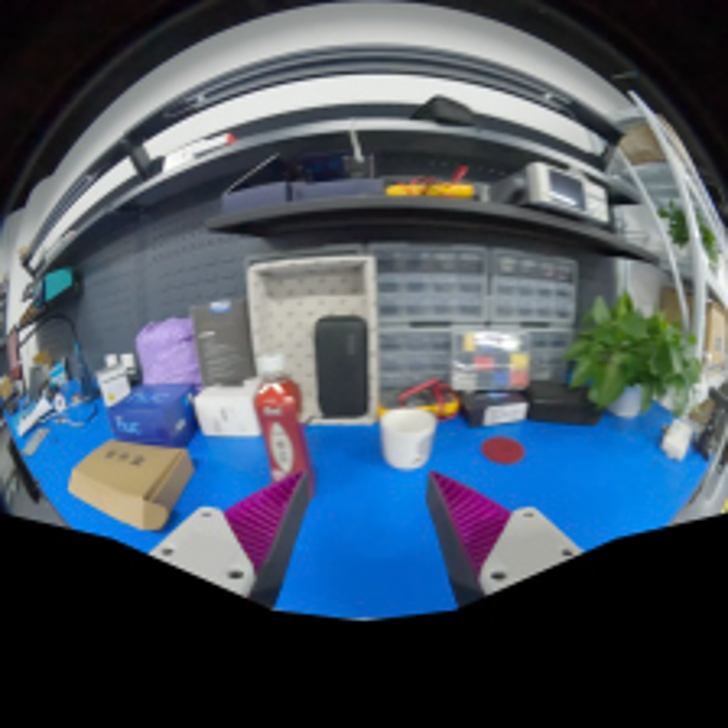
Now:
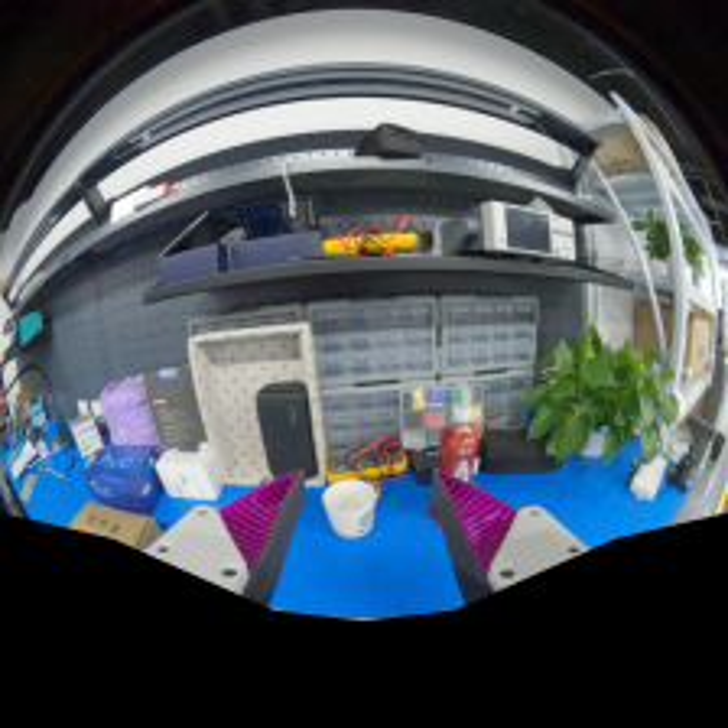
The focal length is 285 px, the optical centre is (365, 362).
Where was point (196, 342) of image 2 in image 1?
[257, 271]
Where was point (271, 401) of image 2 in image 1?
[331, 329]
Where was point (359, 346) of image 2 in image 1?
[415, 287]
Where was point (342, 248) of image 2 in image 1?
[405, 192]
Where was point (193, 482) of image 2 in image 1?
[234, 417]
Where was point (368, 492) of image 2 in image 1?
[428, 419]
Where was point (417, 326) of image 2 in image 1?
[469, 273]
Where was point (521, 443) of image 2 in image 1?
[565, 391]
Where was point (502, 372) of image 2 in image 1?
[544, 326]
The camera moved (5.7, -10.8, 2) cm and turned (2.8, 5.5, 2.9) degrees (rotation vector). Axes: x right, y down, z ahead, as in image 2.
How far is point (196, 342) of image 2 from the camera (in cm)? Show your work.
Same point in image 1: (257, 271)
Lens distortion: too large to triangulate
Estimated depth ≈ 49.1 cm
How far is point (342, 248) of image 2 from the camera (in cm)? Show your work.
Same point in image 1: (405, 192)
Lens distortion: too large to triangulate
Estimated depth ≈ 49.7 cm
